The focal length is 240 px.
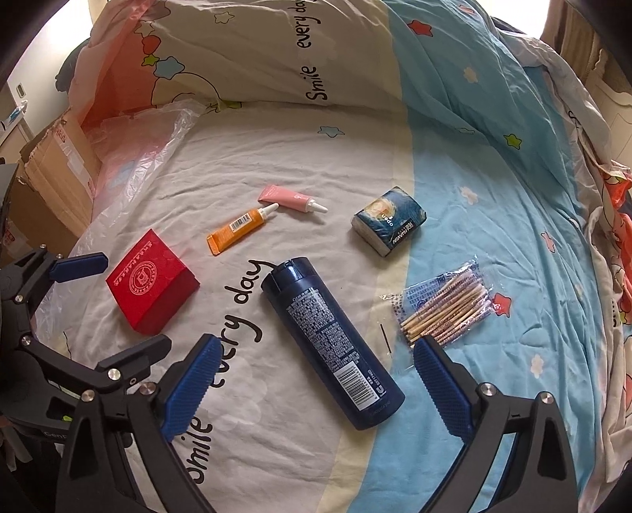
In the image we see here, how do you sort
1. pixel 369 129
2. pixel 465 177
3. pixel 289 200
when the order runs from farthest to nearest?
1. pixel 369 129
2. pixel 465 177
3. pixel 289 200

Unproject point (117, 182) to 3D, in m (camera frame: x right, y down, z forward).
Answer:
(-0.309, -0.136, 0.262)

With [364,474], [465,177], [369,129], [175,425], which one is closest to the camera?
[175,425]

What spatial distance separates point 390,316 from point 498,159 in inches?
12.49

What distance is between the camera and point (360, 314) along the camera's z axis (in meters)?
0.19

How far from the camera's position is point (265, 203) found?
235 mm

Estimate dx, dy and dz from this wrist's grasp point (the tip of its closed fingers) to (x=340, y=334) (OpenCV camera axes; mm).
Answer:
(15, 6, 27)

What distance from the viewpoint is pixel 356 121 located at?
0.30 m

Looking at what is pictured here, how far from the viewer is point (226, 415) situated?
152mm

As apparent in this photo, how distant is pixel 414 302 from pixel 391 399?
0.08m

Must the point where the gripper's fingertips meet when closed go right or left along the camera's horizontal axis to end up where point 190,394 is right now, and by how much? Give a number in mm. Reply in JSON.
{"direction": "left", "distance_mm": 51}

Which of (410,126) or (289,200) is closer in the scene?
(289,200)

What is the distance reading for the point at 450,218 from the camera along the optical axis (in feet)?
0.76

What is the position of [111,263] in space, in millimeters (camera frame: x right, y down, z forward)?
(-235, -8, 203)

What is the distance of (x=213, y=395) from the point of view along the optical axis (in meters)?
0.16

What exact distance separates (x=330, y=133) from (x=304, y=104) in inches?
3.91

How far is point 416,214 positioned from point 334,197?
0.275 ft

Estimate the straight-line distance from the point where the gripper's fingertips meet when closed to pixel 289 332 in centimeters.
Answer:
5.8

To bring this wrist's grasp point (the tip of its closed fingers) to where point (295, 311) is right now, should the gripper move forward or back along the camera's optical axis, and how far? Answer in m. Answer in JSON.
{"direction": "forward", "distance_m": 0.035}

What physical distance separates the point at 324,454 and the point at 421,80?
0.43 metres

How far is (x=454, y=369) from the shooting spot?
0.264ft

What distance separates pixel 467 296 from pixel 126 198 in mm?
393

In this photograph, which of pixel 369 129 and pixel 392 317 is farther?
pixel 369 129

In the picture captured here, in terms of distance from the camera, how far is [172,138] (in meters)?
0.26

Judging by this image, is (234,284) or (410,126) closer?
(234,284)

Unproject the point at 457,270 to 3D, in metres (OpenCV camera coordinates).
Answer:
(0.131, 0.001, 0.199)

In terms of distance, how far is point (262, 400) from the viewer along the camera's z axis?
159 millimetres
